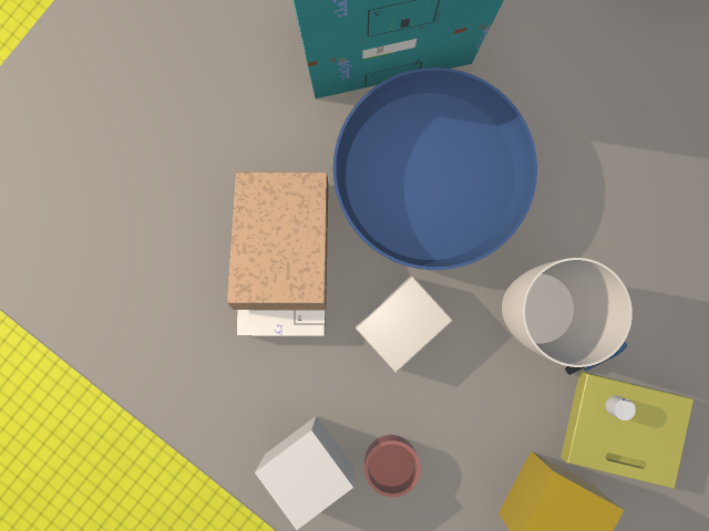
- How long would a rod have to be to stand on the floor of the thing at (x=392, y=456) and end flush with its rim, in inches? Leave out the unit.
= 0.5
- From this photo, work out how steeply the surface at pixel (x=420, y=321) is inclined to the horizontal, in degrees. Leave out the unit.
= 0
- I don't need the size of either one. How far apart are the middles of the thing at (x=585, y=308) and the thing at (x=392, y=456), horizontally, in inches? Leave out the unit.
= 5.3
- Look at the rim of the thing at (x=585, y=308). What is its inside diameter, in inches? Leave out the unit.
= 2.2
